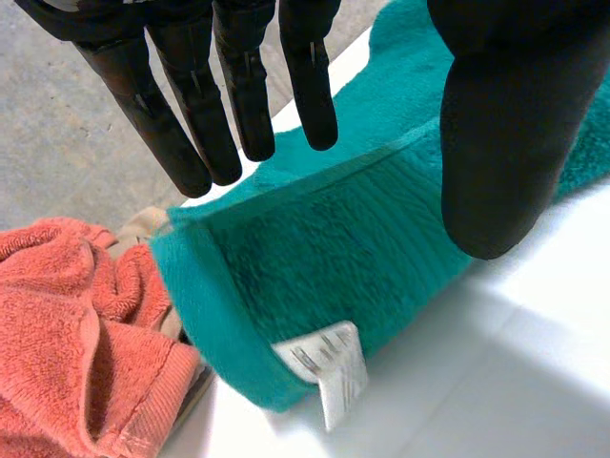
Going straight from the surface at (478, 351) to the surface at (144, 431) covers 132 mm.
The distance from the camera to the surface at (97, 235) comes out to 358 mm.
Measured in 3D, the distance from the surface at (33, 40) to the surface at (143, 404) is 523 mm.
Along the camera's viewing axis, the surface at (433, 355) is 143 mm out.
